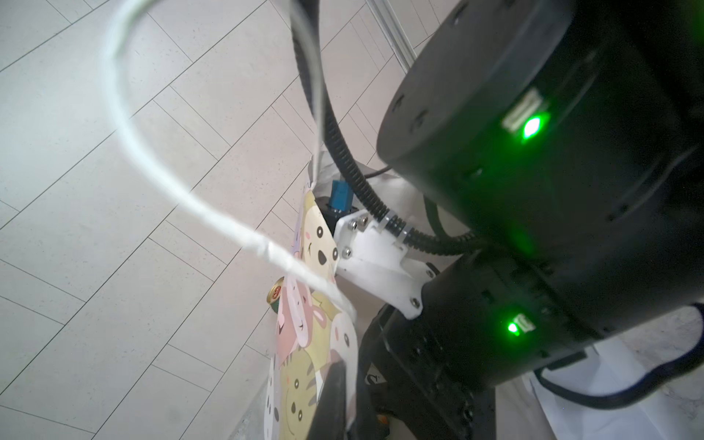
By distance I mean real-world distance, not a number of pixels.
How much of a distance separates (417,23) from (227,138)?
567 mm

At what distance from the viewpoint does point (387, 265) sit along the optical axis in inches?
5.45

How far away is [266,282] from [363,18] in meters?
0.670

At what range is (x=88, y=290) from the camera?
38.4cm

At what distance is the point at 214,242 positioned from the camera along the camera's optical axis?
476mm

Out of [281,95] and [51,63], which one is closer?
[51,63]

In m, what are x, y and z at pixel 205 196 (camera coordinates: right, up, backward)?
(-0.255, 0.066, -0.466)

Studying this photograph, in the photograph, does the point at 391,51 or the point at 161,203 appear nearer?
the point at 161,203

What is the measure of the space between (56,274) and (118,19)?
1.264 feet

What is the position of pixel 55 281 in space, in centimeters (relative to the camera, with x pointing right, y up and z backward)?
(-42.5, -6.6, -36.5)

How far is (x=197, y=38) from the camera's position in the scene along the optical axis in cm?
44.9

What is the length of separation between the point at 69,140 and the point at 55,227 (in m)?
0.123

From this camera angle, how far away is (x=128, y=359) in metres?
0.412

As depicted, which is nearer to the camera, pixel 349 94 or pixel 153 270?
pixel 153 270

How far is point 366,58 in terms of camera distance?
0.650 meters

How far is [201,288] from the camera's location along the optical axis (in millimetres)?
467

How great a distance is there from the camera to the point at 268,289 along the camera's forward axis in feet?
1.746
